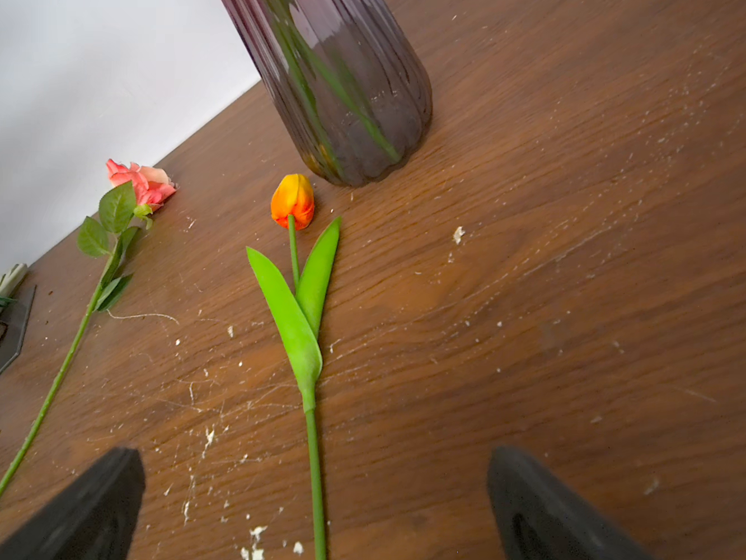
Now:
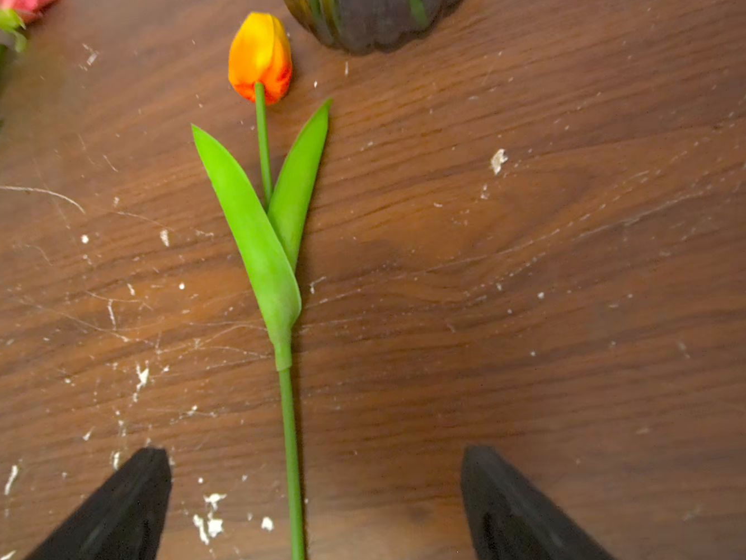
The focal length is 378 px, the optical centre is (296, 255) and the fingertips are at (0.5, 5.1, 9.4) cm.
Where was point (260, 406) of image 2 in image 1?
[293, 447]
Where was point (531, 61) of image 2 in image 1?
[474, 166]
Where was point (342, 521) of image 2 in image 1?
[357, 536]
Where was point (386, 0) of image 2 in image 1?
[364, 150]
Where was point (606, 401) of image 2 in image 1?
[562, 399]
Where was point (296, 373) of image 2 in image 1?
[320, 415]
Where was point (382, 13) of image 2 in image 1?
[364, 158]
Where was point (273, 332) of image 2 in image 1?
[301, 382]
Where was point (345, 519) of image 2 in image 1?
[360, 534]
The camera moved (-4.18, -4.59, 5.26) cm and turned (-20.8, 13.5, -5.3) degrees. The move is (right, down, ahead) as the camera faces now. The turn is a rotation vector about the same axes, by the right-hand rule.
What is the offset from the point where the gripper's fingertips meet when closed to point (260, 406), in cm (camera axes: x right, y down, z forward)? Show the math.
Match in image 1: (293, 447)
Lens distortion: small
Without the rotation = (293, 447) rotated by (20.8, -13.5, 5.3) degrees = (196, 294)
Parallax in y = 294 - 406 = -112 px
Pixels from centre = 294 - 255 = 39 px
Depth = (focal length * move down - pixels from centre * move ahead) / parallax = (378 * (-4.59) - 39 * 5.26) / (-112) = (-1735.02 - 205.14) / (-112) = -1940.16 / (-112) = 17.3 cm
Right of the camera ~ -1.7 cm
Down from the camera ~ 6.5 cm
From the fingertips = (right, down, depth) - fingertips = (-1.7, 6.5, 17.3) - (0.5, 5.1, 9.4) = (-2.2, 1.4, 7.9) cm
Would closing now pinch that exact spot? no
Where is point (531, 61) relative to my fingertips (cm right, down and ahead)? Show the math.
Match in image 1: (474, 166)
Lens distortion: small
Without the rotation = (474, 166) rotated by (20.8, -13.5, 5.3) degrees = (406, 31)
Parallax in x = 406 - 531 = -125 px
Pixels from centre = 406 - 296 = 110 px
Depth = (focal length * move right - pixels from centre * move ahead) / parallax = (378 * (-4.18) - 110 * 5.26) / (-125) = (-1580.04 - 578.6) / (-125) = -2158.64 / (-125) = 17.3 cm
Right of the camera ~ 10.7 cm
Down from the camera ~ -8.3 cm
From the fingertips = (right, down, depth) - fingertips = (10.7, -8.3, 17.3) - (0.5, 5.1, 9.4) = (10.2, -13.4, 7.9) cm
Would closing now pinch that exact spot? no
